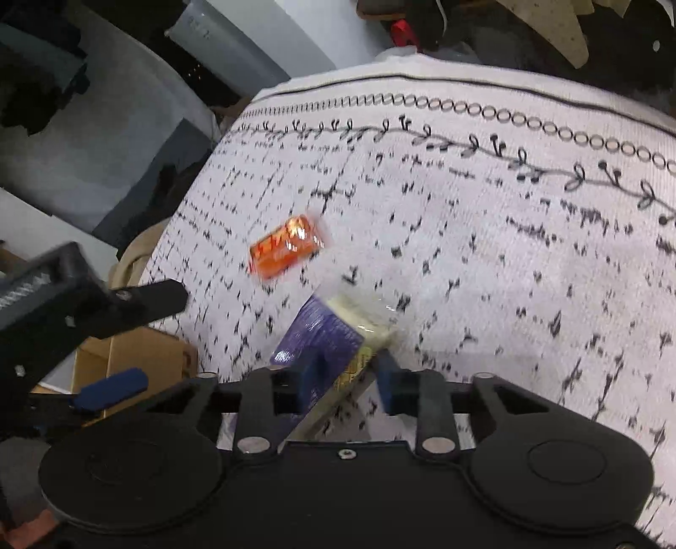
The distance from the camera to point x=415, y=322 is 16 cm.
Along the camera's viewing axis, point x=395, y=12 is 48 cm out.
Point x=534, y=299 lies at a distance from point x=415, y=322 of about 6 cm.
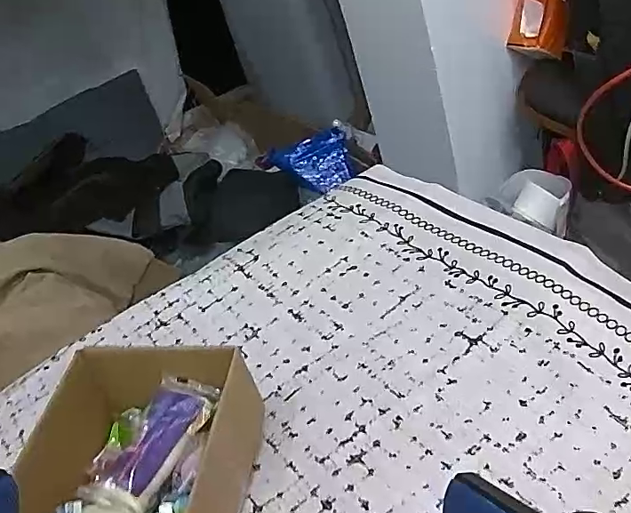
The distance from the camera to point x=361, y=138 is 146 cm.
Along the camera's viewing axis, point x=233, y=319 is 67 cm out.
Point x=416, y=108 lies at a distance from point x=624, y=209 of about 41 cm.
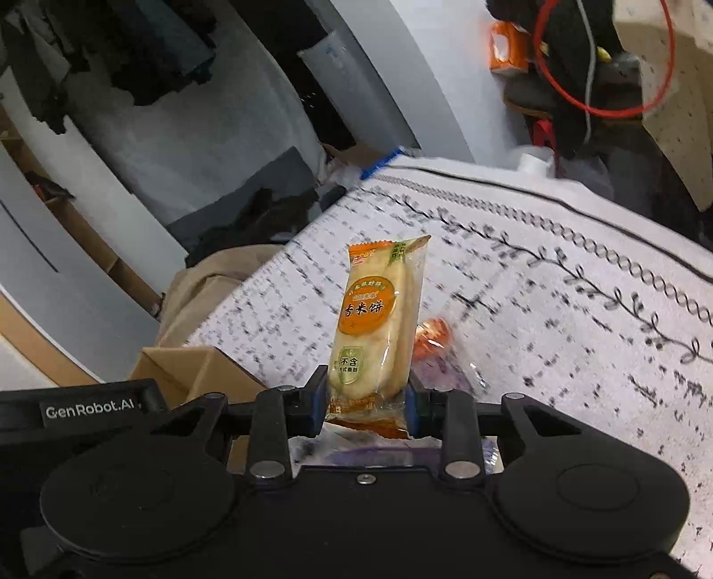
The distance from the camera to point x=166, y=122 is 136 cm.
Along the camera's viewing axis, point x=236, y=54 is 136 cm out.
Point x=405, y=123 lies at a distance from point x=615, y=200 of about 89 cm.
